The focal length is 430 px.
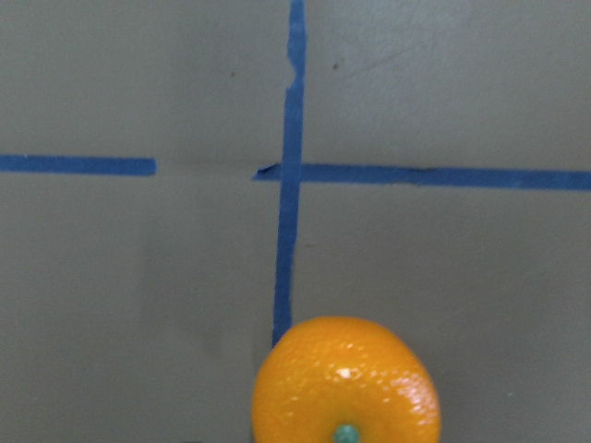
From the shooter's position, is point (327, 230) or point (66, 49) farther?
point (66, 49)

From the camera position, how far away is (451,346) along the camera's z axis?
8.17 inches

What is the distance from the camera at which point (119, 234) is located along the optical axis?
8.95 inches

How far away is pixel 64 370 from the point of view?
8.80 inches

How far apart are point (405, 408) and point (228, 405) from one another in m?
0.093

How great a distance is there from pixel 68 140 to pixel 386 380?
0.204 metres

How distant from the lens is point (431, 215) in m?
0.214

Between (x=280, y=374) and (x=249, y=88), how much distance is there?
145mm

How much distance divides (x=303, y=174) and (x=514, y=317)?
12.5cm

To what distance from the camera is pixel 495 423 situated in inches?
7.97

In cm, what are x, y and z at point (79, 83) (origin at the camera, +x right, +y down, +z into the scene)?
(-12.1, -7.6, 23.7)

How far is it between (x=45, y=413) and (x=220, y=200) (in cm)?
14.4

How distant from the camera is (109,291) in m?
0.225

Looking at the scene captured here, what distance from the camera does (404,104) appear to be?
0.722ft

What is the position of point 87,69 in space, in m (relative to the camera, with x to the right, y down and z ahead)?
(-0.117, -0.084, 0.238)

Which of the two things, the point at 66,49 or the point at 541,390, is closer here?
the point at 541,390

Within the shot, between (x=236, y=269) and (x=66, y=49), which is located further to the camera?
(x=66, y=49)

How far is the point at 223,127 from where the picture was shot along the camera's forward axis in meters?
0.227

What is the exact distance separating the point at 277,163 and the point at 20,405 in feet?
0.610

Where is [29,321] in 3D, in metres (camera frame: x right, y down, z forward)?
(-0.143, 0.054, 0.228)

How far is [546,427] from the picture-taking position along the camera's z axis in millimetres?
200
